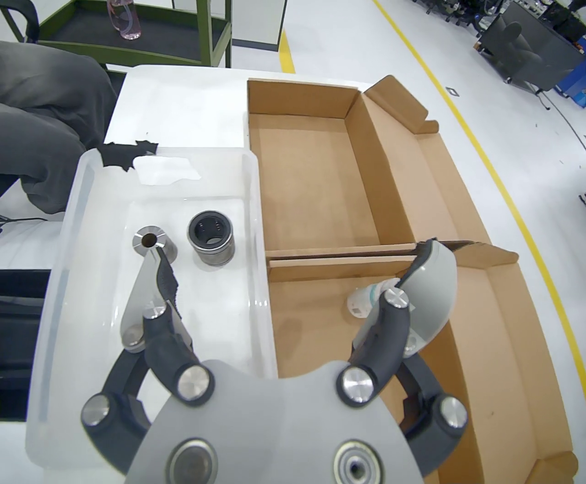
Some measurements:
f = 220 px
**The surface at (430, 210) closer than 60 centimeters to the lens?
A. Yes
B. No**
A

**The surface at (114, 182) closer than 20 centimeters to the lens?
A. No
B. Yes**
A

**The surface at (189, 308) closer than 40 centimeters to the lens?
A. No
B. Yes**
B

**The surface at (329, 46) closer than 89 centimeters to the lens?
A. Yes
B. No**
B

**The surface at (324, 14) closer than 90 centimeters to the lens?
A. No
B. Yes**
A

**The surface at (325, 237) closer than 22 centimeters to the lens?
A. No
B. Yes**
A

